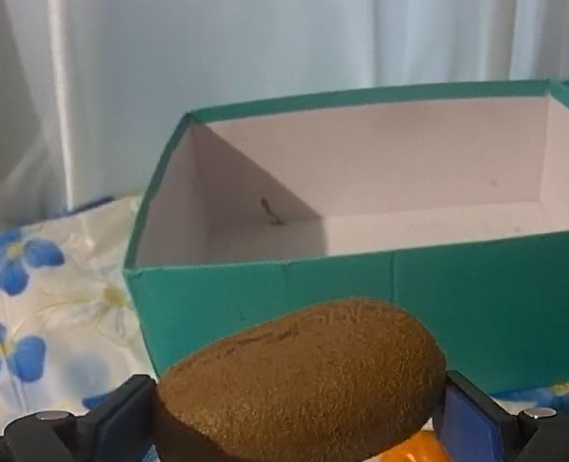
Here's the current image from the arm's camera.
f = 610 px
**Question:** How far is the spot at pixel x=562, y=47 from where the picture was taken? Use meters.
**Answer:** 0.686 m

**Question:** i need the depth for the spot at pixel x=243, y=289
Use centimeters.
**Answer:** 27.8 cm

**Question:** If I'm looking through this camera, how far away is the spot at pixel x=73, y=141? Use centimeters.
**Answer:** 49.1 cm

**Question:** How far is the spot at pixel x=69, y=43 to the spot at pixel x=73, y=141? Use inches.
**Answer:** 3.4 in

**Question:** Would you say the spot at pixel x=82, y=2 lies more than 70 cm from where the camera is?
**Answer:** no

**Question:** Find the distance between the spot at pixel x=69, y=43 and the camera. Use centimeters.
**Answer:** 44.2 cm

